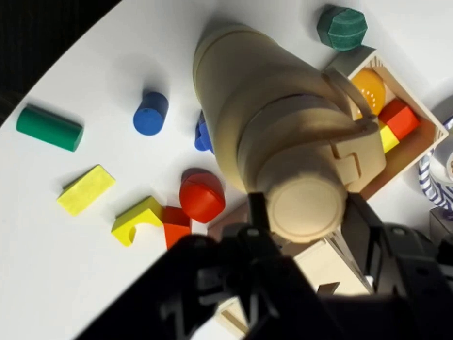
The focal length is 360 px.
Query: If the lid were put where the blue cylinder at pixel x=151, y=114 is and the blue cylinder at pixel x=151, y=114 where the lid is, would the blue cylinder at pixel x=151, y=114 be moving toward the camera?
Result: yes
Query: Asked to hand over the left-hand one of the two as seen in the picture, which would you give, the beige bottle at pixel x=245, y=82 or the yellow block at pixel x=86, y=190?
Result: the yellow block
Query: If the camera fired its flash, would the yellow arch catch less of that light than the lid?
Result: yes
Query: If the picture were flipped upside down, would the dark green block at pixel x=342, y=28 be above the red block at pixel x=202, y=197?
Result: no
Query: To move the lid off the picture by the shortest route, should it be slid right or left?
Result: right
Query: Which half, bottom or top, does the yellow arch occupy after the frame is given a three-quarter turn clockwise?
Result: bottom
